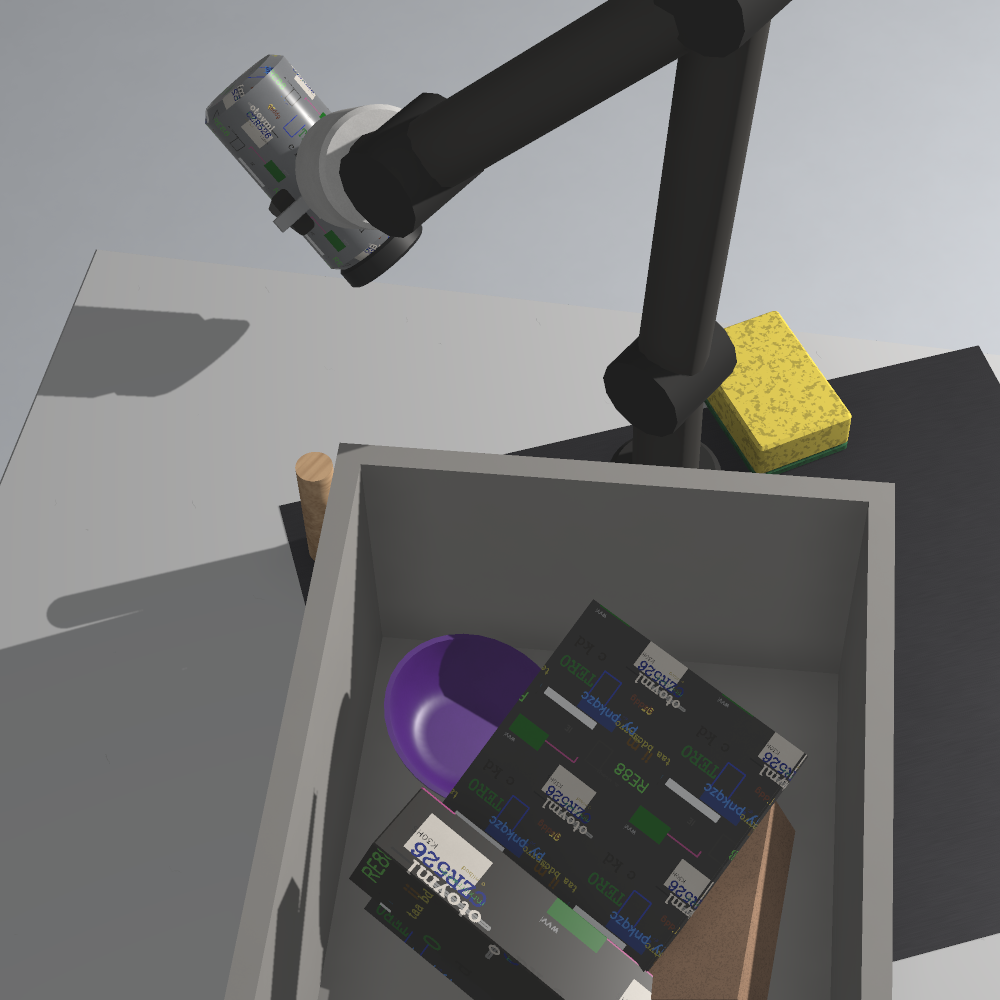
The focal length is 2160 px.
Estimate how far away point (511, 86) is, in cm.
107.2
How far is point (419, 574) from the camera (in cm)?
124.2
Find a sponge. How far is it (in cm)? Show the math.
Position in the image: (777, 400)
Edges: (724, 328), (812, 460)
Size in the image = √((812 - 724)² + (460 - 328)²) = 159 px
Actual size ≈ 10.6 cm
Depth = focal length × actual size / size in the image = 2160 × 10.6 / 159 = 144.0 cm
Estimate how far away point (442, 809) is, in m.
1.038
